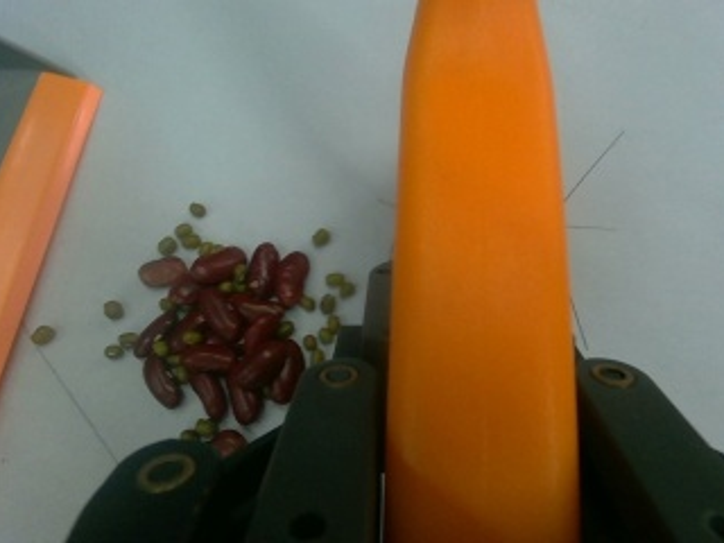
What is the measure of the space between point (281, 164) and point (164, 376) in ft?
0.23

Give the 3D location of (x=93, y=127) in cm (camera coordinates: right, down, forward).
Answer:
(-8.3, -4.5, 16.0)

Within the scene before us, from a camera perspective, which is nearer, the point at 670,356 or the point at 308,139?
the point at 670,356

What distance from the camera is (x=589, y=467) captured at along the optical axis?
0.07 metres

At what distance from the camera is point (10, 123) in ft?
0.53

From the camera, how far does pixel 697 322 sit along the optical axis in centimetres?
12.9

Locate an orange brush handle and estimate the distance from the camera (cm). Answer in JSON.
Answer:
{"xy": [483, 281], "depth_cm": 7.0}

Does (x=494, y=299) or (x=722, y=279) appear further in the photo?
(x=722, y=279)

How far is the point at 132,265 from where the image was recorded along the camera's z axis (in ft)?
0.48

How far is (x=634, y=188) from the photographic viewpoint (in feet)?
0.47

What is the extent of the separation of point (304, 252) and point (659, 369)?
4.05 inches

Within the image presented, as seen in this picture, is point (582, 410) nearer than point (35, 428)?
Yes

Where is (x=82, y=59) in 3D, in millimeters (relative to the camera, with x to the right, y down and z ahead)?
(-91, -69, 168)

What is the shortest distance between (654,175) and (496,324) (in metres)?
0.11

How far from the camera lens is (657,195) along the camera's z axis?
0.14 meters

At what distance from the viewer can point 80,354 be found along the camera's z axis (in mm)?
139

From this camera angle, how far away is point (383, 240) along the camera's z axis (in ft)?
0.47

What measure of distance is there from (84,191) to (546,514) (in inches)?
5.95
